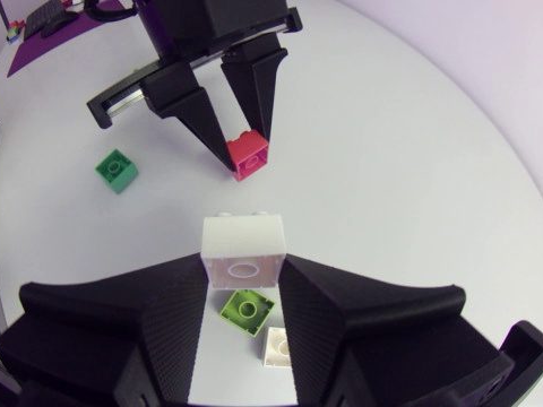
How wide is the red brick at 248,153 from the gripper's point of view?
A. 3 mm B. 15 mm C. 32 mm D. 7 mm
C. 32 mm
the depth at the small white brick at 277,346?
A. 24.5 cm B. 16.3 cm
B. 16.3 cm
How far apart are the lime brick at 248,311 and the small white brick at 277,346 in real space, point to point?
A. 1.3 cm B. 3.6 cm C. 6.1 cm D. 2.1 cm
B. 3.6 cm
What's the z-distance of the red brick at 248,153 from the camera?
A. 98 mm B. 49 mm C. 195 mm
C. 195 mm
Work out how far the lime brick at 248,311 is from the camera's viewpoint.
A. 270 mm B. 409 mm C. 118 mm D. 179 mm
D. 179 mm
